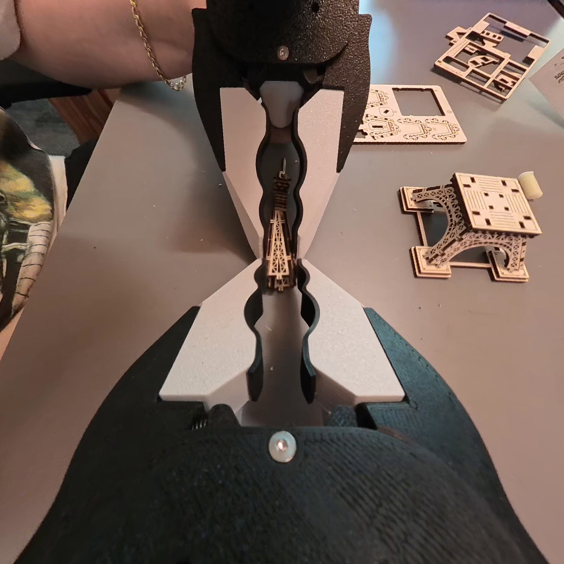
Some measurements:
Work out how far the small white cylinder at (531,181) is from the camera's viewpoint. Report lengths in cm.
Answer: About 20.8 centimetres.
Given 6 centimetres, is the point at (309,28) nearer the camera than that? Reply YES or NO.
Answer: NO.
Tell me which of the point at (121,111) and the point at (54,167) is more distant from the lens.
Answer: The point at (54,167).
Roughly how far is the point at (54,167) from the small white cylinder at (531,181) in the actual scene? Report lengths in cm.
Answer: About 48.1 centimetres.
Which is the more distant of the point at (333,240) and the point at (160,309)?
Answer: The point at (333,240).
